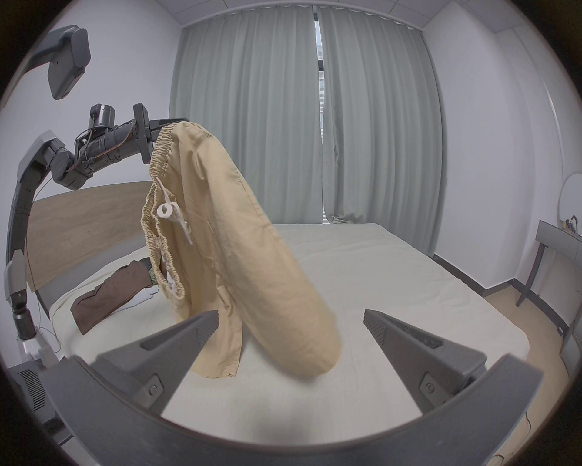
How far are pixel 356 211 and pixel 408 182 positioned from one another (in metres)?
0.60

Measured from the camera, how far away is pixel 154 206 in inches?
8.23

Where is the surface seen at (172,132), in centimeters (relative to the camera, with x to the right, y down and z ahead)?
(-19.7, -16.8, 19.4)

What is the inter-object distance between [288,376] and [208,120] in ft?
5.97

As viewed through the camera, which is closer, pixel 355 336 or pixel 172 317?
pixel 355 336

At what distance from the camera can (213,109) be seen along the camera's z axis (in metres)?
1.15

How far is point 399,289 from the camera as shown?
0.50 meters

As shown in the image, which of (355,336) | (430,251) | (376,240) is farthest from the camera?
(430,251)

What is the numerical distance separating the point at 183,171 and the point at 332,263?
0.68 metres

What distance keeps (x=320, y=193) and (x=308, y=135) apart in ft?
1.71

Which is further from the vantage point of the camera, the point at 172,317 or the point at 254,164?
the point at 254,164

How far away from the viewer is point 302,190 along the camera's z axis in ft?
4.57

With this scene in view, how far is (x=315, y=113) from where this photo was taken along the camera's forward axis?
1159mm

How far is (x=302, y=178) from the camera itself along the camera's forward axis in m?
1.35

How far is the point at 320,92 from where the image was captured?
1098 millimetres

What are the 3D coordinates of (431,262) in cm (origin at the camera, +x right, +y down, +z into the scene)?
(77.6, 15.7, 67.6)

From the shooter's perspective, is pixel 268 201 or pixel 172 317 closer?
pixel 172 317

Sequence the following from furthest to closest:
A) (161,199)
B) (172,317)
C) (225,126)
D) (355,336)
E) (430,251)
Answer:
1. (430,251)
2. (225,126)
3. (172,317)
4. (355,336)
5. (161,199)

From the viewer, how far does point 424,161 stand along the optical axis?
1153 mm

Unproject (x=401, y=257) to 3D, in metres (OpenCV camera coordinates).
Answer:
(0.611, 0.133, 0.756)

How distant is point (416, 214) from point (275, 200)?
1.41 m

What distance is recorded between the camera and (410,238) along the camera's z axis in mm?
1404

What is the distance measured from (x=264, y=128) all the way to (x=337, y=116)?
0.64 metres
